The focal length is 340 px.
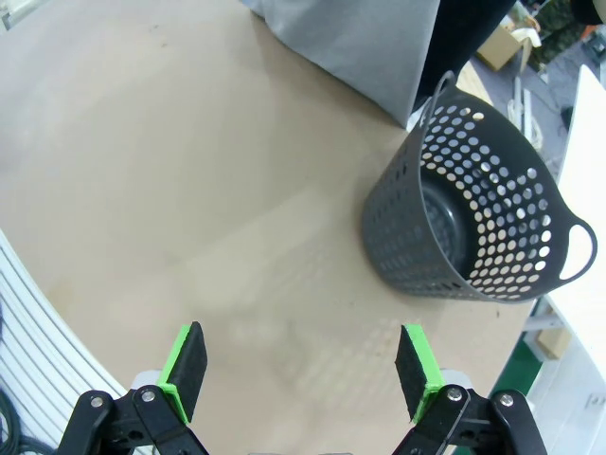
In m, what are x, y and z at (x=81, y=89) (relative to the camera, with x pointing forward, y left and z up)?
(0.447, 0.364, 0.242)

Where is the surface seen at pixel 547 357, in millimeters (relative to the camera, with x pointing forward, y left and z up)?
(1362, -1262, -626)

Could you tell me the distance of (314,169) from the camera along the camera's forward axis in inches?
19.94

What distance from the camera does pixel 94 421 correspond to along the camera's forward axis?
7.4 centimetres

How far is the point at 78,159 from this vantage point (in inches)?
16.64

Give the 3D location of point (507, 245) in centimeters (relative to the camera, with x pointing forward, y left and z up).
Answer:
(46.1, -31.3, -1.4)

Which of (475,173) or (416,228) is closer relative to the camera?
(416,228)

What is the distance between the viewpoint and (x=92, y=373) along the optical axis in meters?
0.36

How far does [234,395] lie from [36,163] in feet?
1.47

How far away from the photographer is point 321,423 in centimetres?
41.9

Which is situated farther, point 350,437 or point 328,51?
point 328,51

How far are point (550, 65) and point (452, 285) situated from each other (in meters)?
3.36

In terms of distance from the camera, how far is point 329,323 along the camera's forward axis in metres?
0.46

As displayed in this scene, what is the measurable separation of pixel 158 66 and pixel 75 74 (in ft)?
0.51

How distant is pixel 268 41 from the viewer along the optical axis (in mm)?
551

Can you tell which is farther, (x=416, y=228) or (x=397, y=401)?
(x=397, y=401)

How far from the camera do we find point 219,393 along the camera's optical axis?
0.40 meters

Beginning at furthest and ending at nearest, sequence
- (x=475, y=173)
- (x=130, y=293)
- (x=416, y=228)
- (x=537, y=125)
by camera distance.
(x=537, y=125)
(x=475, y=173)
(x=130, y=293)
(x=416, y=228)

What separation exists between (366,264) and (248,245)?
0.563 ft

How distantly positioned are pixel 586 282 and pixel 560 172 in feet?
1.00

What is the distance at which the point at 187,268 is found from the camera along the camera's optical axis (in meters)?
0.43

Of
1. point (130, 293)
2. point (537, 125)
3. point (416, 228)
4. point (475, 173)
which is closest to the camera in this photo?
point (416, 228)

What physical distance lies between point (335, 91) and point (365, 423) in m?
0.53
